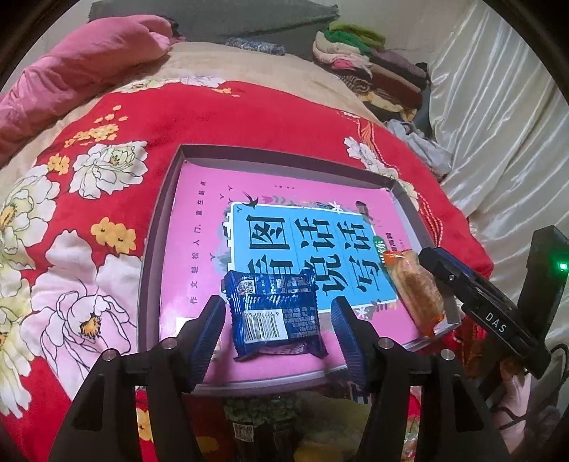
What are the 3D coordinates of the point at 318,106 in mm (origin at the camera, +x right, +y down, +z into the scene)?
(100, -356, 483)

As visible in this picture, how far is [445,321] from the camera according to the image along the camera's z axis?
19.3cm

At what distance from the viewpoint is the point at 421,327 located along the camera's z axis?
7.37 inches

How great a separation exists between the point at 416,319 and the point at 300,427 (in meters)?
0.163

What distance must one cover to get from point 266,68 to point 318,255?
875 mm

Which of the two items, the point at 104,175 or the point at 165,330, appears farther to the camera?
the point at 104,175

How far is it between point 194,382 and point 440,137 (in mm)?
1923

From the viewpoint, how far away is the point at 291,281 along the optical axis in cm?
15.8

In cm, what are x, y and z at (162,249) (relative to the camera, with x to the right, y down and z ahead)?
(-9.5, 0.5, 16.0)

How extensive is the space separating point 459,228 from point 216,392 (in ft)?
1.497

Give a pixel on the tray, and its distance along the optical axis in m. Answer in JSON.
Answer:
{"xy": [157, 249], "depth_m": 0.151}

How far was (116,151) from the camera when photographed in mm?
186

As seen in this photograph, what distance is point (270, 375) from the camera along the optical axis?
13.8 cm

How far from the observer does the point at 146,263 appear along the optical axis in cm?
13.2

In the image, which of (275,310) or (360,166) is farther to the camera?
(360,166)

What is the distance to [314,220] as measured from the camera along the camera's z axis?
0.232 metres

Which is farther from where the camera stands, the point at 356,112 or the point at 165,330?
the point at 356,112

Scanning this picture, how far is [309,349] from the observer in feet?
0.496
